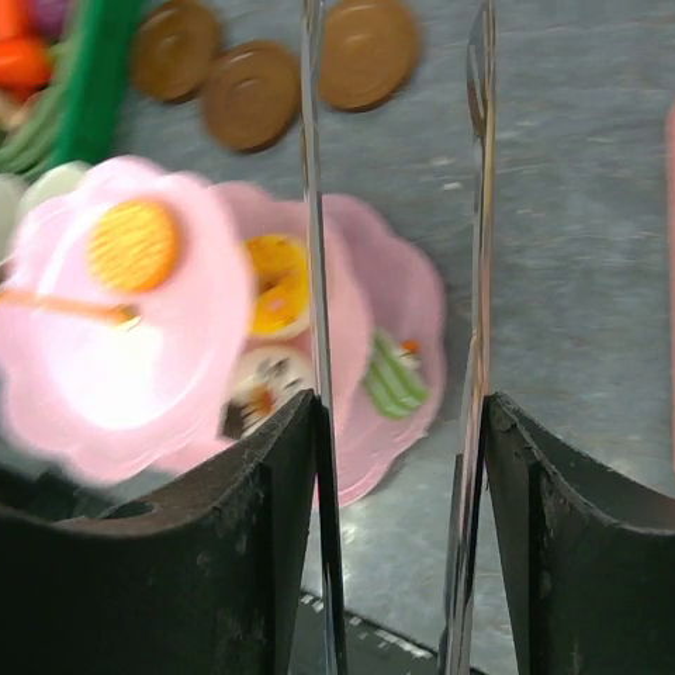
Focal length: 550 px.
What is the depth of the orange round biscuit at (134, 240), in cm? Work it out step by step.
Actual size: about 4.5 cm
Edge pixels: (134, 200), (134, 291)
Size in pixels = 291 - 200 = 91 px
Distance = focal length * actual size / size in pixels = 550 * 4.5 / 91 = 27.2 cm
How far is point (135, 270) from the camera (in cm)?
26.5
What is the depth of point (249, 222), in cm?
36.3
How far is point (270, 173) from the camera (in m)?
0.51
